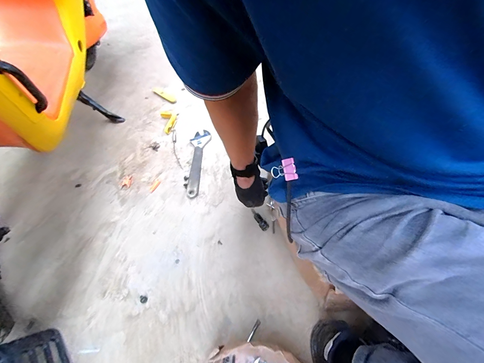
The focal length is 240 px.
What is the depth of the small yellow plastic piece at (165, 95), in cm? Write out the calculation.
Edges: (153, 88), (176, 101)
Physical size across the line of sight ≈ 11.9 cm
Apparent size = √((176 − 153)² + (101 − 88)²) = 26 px
Distance = focal length × physical size ÷ apparent size = 240 × 11.9 ÷ 26 = 109.8 cm
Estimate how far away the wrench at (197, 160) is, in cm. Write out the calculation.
Edges: (203, 130), (188, 197)
Physical size across the line of sight ≈ 23.5 cm
Apparent size = √((203 − 188)² + (197 − 130)²) = 69 px
Distance = focal length × physical size ÷ apparent size = 240 × 23.5 ÷ 69 = 81.7 cm
